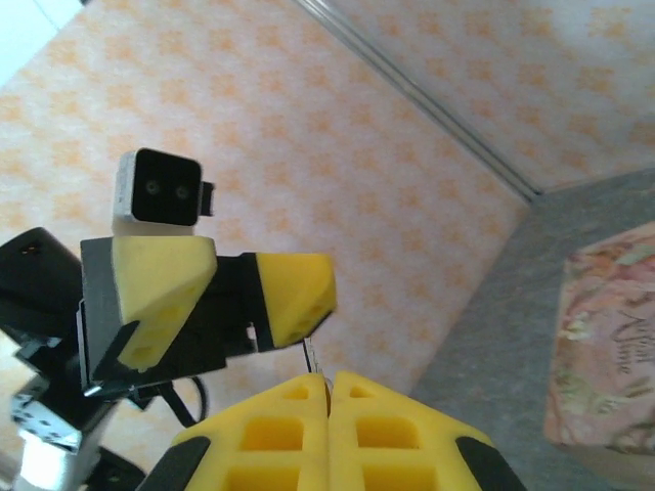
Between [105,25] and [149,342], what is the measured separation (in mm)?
817

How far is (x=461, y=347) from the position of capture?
72.8 cm

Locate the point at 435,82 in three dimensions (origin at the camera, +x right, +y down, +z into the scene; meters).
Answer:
(0.213, -0.328, 0.818)

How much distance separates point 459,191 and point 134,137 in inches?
26.23

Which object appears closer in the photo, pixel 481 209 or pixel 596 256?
pixel 596 256

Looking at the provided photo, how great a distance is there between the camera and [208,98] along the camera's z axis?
77.4cm

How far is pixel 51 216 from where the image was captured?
0.70m

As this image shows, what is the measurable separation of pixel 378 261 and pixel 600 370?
49.5 centimetres

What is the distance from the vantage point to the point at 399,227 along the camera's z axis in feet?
2.77

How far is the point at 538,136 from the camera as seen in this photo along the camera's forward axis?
76.3cm

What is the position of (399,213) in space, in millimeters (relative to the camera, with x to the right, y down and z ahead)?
(143, -61, 845)

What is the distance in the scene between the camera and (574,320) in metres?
0.43

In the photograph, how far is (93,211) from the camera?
717 mm

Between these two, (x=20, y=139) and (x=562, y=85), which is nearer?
(x=562, y=85)

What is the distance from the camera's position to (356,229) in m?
0.82

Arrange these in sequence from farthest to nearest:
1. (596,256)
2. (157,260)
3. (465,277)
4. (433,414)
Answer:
(465,277) → (596,256) → (157,260) → (433,414)

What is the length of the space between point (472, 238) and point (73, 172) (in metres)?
0.80

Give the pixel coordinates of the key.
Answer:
[312, 357]
